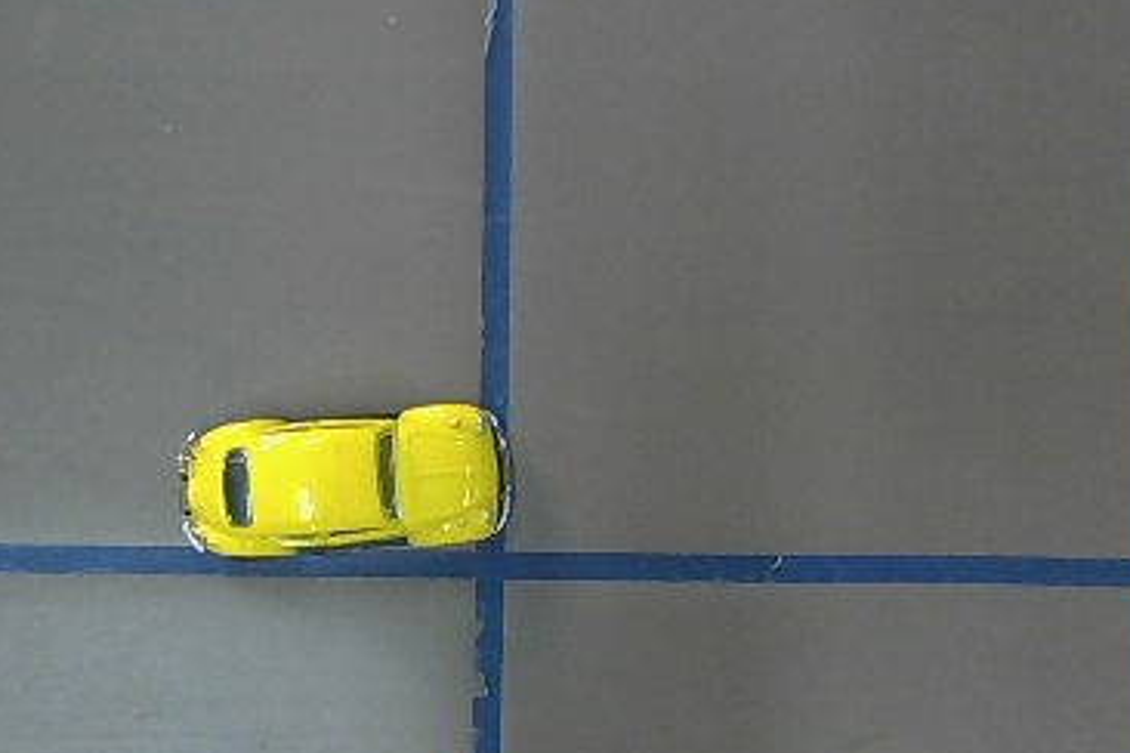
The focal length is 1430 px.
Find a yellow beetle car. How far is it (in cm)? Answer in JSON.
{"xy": [276, 489], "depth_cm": 46.5}
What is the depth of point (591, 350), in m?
0.50
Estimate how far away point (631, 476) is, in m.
0.51
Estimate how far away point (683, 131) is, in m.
0.50
